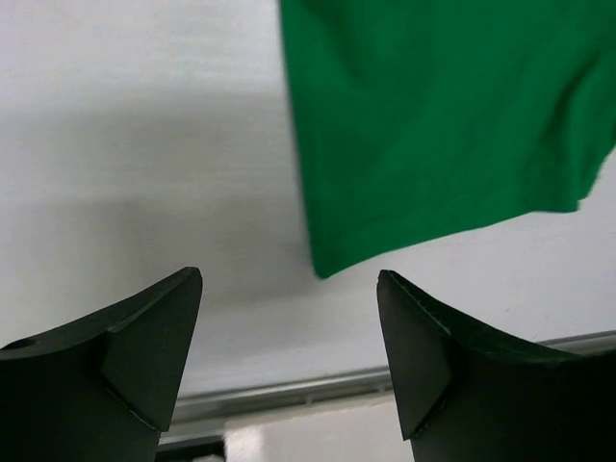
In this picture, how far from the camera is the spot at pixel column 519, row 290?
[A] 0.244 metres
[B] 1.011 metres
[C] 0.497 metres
[A] 0.244 metres
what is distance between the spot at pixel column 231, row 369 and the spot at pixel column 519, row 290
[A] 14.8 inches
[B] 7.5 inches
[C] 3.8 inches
[B] 7.5 inches
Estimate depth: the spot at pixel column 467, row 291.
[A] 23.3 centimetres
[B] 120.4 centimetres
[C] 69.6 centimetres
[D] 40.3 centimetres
[A] 23.3 centimetres
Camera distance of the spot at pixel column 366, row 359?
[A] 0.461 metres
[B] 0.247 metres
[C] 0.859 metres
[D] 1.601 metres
[B] 0.247 metres
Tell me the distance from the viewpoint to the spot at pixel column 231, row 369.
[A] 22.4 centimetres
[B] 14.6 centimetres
[A] 22.4 centimetres
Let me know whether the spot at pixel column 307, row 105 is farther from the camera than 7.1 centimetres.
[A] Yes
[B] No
[A] Yes
